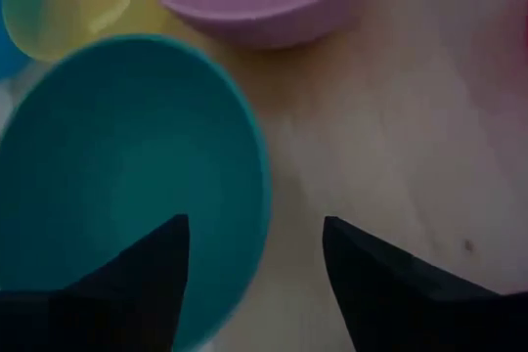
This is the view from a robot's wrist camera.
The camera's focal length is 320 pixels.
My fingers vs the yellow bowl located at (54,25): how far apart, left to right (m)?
left 0.153 m
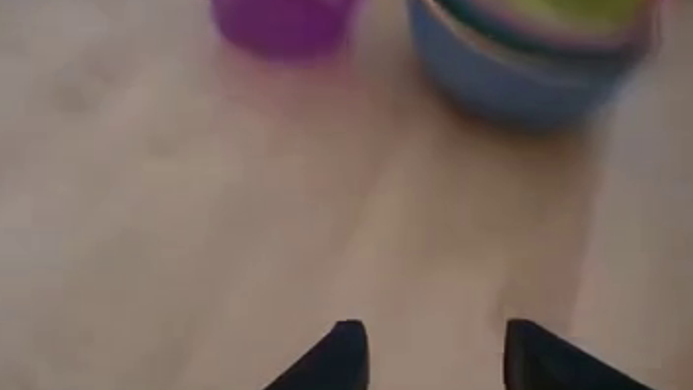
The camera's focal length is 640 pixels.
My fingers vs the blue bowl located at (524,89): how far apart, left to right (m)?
right 0.075 m
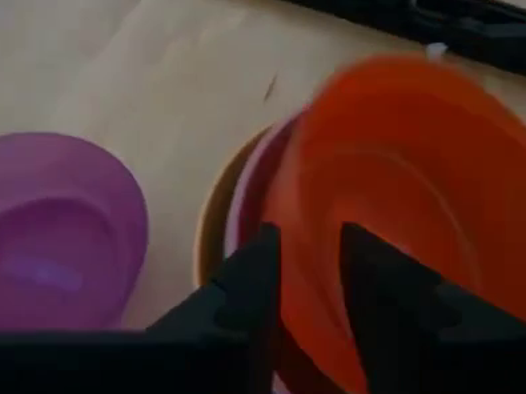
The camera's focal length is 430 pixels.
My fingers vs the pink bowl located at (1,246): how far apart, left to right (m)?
left 0.161 m
